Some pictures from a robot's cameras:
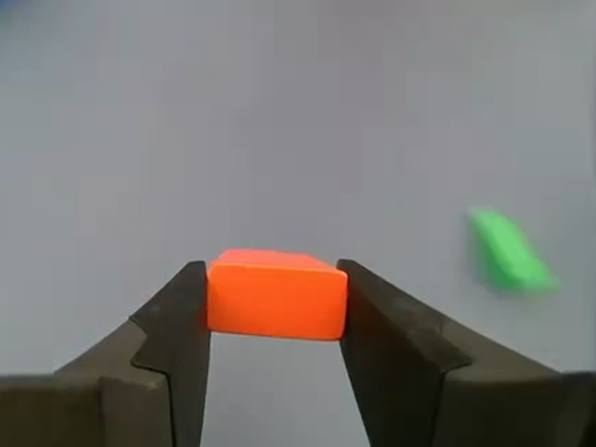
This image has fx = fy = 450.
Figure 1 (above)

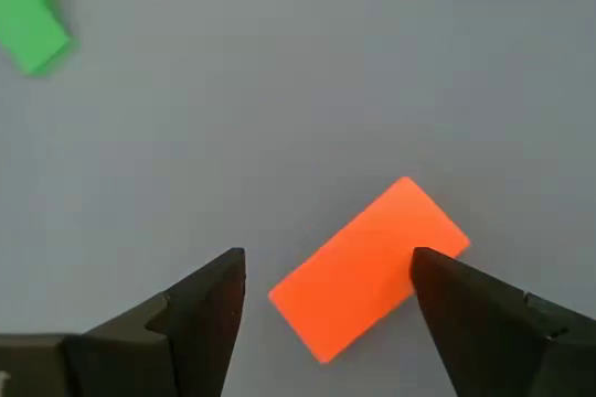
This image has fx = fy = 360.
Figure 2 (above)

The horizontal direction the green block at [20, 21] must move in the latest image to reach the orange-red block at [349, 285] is right.
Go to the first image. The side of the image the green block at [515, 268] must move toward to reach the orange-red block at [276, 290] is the left.
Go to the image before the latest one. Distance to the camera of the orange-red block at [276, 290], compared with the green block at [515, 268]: closer.
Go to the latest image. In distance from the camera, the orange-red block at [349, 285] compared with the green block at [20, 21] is closer.
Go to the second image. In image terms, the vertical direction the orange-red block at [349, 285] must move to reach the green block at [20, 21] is up.
